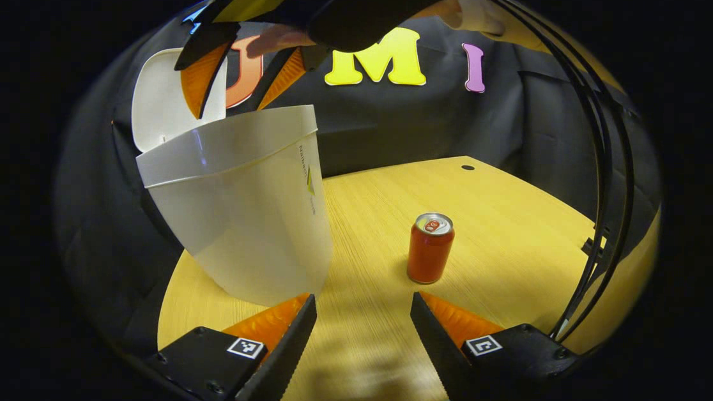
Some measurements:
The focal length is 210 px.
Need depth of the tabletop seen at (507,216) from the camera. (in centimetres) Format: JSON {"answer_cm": 40.7}
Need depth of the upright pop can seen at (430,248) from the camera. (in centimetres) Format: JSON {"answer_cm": 23.7}
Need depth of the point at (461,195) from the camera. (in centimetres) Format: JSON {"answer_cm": 50.9}
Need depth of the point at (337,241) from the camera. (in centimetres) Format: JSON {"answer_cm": 39.3}
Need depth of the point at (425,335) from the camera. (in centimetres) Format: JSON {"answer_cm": 9.7}
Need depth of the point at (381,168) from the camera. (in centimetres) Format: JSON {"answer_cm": 71.7}
